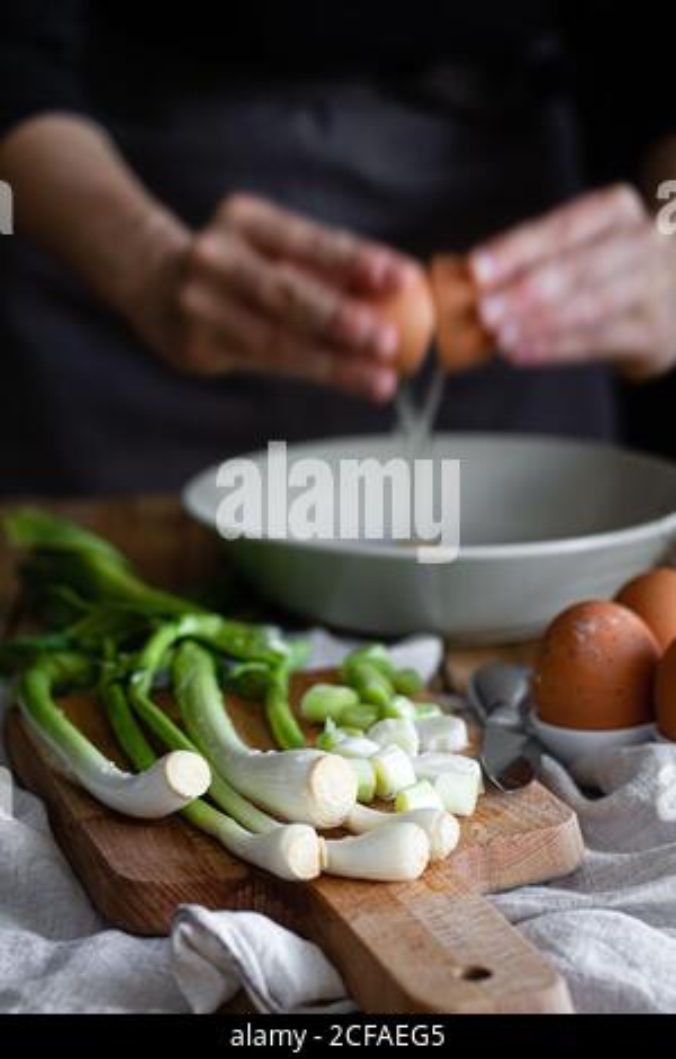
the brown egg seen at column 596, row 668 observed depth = 89.3 cm
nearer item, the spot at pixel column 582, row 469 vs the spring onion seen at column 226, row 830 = The spring onion seen at column 226, row 830
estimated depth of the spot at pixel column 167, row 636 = 95.9 cm
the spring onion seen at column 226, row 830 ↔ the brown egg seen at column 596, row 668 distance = 15.5 cm
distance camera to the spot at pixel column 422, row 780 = 84.2 cm
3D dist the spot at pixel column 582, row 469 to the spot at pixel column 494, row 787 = 31.5 cm
